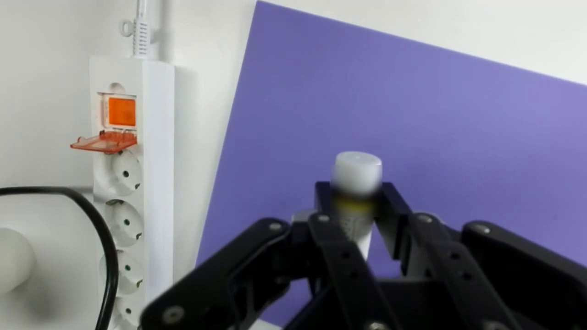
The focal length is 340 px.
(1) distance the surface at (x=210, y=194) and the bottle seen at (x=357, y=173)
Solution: 0.170 m
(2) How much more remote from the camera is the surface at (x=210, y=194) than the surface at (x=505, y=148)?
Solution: 0.047 m
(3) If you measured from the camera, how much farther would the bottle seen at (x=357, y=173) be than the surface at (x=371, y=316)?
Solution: 0.082 m
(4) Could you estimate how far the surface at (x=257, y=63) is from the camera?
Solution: 0.260 m
